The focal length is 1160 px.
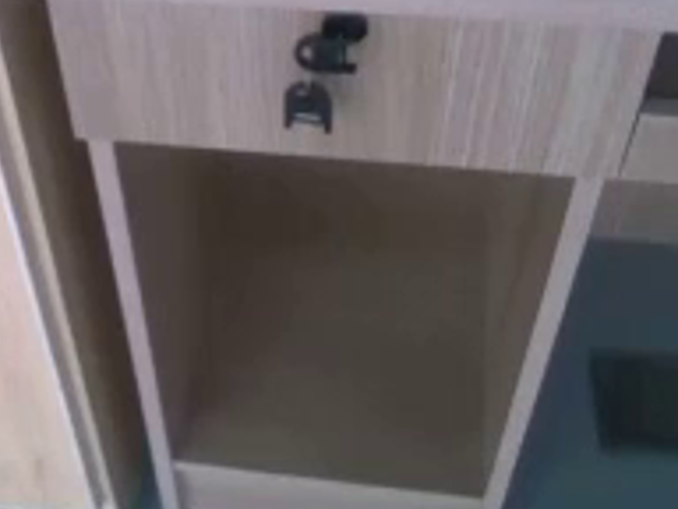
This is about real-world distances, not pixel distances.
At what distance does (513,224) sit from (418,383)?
0.646 feet

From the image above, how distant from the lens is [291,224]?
1139 millimetres

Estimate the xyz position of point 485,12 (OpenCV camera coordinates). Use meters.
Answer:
(0.064, -0.107, 0.528)

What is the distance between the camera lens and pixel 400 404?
1.044 meters

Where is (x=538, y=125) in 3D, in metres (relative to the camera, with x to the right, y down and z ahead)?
(0.099, -0.065, 0.608)

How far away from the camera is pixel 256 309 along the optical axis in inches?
42.75

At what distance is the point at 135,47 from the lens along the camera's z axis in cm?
57.2

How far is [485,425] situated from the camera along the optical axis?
1.026 meters

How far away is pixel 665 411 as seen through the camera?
1.180 meters

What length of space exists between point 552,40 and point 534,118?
54 mm

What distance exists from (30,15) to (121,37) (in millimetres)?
71

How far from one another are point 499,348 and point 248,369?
0.761ft

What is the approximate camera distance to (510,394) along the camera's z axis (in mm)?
886

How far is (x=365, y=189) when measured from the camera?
45.82 inches

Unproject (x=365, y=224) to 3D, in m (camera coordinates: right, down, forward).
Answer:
(0.022, -0.028, 1.144)

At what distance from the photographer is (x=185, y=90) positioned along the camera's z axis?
596 mm
